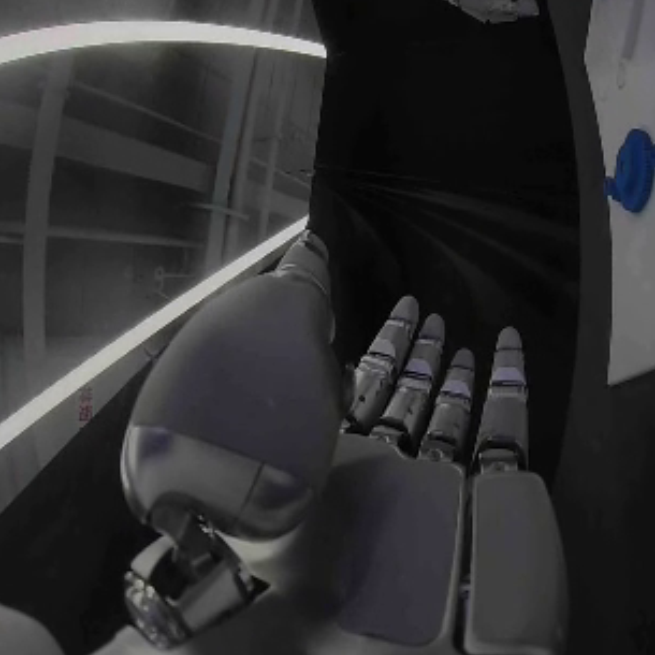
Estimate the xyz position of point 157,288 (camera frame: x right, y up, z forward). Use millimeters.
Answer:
(-1391, 214, 2177)

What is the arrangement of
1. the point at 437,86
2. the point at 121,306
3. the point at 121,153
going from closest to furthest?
the point at 437,86, the point at 121,153, the point at 121,306

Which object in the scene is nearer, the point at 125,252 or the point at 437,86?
the point at 437,86

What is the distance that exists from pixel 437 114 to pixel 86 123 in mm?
2020

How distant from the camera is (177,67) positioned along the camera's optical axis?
1721mm

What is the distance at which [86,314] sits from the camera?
1829 mm

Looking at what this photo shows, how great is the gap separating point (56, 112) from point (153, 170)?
2.566 ft

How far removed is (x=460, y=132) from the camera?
0.999 m

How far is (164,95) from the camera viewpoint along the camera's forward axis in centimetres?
171.8

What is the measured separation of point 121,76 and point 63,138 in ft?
1.900

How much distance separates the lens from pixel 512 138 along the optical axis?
880mm

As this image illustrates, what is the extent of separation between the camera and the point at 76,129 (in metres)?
1.223

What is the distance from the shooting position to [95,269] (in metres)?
1.788

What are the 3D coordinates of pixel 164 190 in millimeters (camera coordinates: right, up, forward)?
(-1254, 806, 1934)

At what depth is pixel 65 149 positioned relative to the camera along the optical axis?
1.205 meters

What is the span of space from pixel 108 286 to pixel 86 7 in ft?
5.396

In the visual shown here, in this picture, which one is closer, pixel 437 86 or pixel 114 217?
pixel 437 86

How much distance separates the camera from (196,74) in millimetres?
1863

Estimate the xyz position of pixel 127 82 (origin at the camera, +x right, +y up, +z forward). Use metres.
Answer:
(-1.421, 1.328, 1.467)

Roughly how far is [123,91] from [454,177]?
2153 mm

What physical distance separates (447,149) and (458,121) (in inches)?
4.18

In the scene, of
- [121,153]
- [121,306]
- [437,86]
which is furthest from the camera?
[121,306]

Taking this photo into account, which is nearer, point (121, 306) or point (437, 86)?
point (437, 86)
